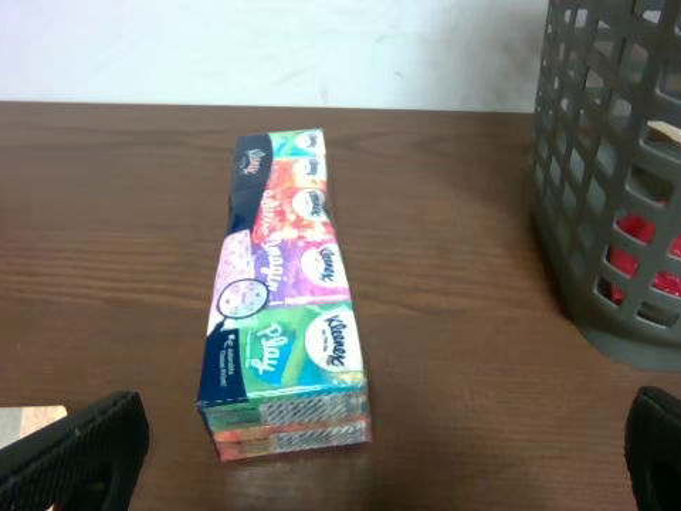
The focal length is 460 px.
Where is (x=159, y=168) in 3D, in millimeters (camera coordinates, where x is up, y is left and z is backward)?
(87, 179, -465)

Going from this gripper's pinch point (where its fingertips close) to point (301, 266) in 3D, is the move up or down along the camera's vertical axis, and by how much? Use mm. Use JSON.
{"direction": "up", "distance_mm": 28}

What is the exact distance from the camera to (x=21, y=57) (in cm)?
57.8

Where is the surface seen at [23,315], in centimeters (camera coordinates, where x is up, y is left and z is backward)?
(-4.0, 20.8, -31.1)

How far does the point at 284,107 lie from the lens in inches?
23.00

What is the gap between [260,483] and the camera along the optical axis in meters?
0.22

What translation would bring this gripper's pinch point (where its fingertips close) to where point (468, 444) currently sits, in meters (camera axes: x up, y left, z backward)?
(-0.063, -0.062, -0.136)

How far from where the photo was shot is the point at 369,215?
396mm

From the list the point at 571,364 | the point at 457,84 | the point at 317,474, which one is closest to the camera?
the point at 317,474

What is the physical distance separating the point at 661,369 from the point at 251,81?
0.52 meters

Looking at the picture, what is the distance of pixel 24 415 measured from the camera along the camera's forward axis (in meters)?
0.22

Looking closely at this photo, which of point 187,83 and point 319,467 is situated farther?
point 187,83

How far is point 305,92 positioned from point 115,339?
39.3cm

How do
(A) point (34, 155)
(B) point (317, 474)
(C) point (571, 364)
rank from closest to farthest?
(B) point (317, 474) < (C) point (571, 364) < (A) point (34, 155)

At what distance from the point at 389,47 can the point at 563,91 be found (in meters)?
0.30

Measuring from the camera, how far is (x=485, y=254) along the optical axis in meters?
0.35

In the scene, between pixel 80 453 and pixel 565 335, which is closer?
pixel 80 453

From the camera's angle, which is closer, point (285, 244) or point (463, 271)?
point (285, 244)

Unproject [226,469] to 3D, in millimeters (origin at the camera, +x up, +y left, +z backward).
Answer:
(-104, 55, -226)

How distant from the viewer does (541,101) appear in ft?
1.12

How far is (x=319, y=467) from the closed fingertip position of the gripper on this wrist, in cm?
14.9

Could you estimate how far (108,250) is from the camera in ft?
1.19

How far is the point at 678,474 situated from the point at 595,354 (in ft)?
0.78

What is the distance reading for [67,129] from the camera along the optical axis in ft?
1.77

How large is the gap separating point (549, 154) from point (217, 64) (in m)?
0.41

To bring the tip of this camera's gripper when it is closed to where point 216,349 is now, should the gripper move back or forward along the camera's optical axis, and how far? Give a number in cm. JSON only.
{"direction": "forward", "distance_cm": 12.3}

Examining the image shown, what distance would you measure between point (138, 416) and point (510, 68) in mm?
562
